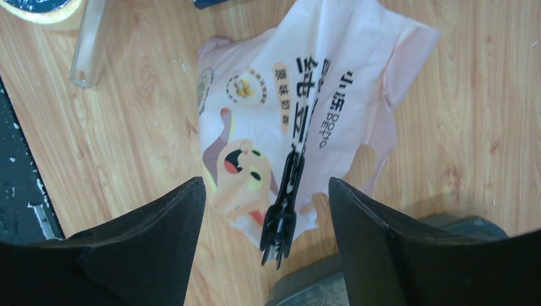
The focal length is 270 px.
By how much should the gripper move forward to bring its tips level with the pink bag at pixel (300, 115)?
6.6cm
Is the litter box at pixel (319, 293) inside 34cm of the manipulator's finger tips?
Yes
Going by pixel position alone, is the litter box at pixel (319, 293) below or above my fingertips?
Below
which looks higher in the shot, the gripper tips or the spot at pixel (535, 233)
The gripper tips
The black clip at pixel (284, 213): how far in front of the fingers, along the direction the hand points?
1.7cm
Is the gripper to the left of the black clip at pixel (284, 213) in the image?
Yes
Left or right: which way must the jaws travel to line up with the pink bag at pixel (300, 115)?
Right
